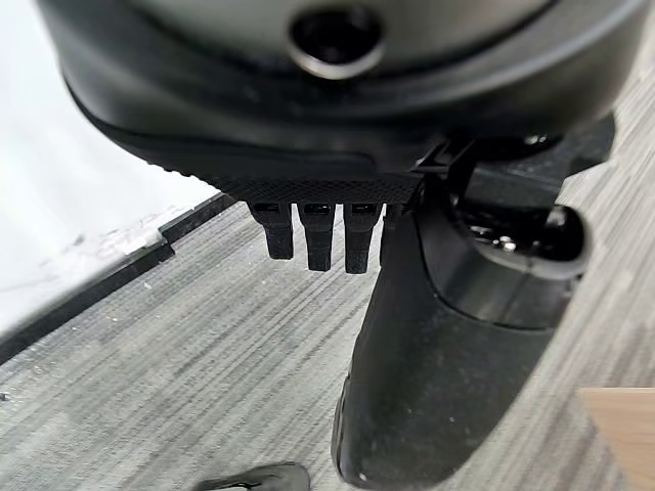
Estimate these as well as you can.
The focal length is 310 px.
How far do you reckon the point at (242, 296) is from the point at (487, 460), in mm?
~524 mm
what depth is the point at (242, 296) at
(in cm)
That's 53 cm.
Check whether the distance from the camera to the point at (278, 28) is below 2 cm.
No
